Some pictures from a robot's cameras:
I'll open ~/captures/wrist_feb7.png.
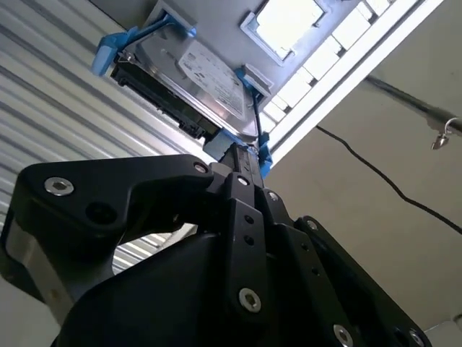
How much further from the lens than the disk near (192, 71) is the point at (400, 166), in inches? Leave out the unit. 46.7
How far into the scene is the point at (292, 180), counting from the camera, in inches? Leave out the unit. 55.3
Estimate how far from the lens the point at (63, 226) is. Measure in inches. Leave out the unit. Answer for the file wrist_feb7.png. 2.6
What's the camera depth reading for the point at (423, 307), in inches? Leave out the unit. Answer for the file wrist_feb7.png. 80.1
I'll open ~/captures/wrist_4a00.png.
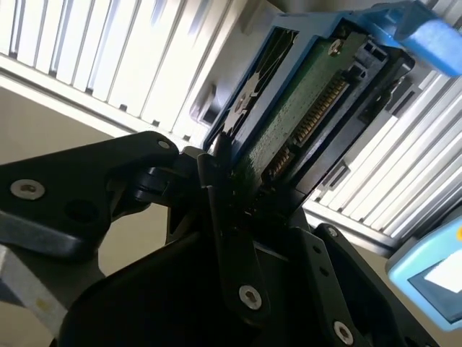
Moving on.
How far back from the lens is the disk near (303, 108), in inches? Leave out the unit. 4.1
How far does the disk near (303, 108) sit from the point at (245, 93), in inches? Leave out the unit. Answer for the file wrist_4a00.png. 3.0
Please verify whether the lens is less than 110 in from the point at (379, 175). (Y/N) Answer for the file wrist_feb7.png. Y
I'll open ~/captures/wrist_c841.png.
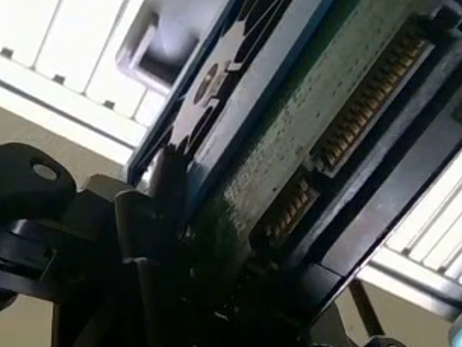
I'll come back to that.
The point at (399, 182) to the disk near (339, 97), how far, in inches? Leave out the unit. 0.7
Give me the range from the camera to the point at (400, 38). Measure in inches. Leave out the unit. 3.9
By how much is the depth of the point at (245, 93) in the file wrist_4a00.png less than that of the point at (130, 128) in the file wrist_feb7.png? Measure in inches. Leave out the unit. 6.7
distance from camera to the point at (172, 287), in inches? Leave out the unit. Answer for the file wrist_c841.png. 3.9
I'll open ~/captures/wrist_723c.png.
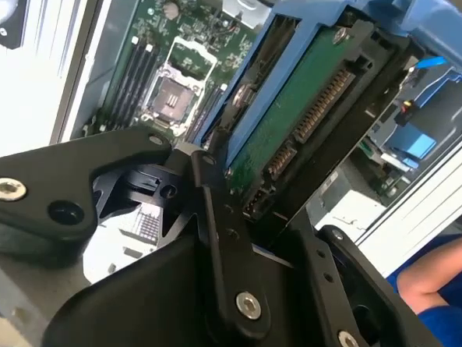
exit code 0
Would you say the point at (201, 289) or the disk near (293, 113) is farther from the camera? disk near (293, 113)
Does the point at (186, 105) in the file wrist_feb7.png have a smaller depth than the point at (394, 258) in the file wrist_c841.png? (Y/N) Y
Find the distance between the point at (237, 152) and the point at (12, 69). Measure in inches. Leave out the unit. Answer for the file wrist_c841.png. 13.6
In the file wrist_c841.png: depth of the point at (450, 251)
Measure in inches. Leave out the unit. 20.2
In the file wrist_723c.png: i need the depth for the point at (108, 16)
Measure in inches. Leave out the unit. 11.6
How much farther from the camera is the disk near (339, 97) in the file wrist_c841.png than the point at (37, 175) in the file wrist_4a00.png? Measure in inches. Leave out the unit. 1.3
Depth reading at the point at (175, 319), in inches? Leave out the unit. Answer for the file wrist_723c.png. 2.5
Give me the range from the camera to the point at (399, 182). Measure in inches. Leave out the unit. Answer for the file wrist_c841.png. 4.0
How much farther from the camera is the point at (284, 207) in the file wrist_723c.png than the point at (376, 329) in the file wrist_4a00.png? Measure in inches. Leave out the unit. 0.9
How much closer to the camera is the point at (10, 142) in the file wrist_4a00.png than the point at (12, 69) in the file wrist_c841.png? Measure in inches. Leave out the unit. 2.7
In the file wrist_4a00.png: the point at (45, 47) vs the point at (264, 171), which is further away point at (45, 47)
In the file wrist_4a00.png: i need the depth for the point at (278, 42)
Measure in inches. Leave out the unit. 6.3
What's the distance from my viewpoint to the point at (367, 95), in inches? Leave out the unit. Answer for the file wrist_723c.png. 3.6
